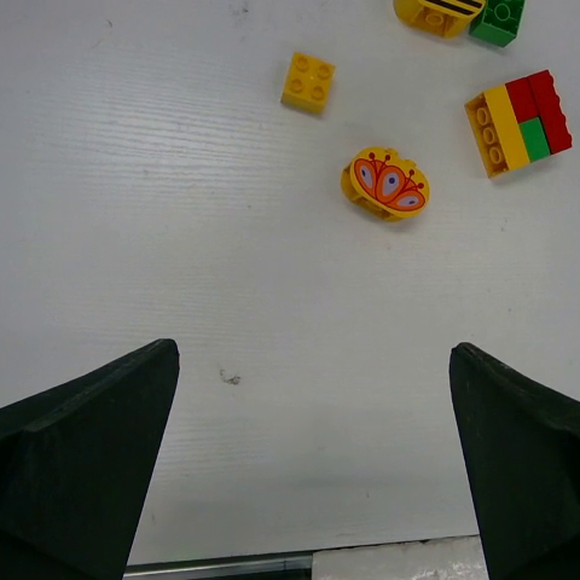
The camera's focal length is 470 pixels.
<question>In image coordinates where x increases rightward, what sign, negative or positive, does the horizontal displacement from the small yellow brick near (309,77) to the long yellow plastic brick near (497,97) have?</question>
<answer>Positive</answer>
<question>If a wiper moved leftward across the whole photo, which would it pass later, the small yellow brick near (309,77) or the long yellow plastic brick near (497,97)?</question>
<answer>The small yellow brick</answer>
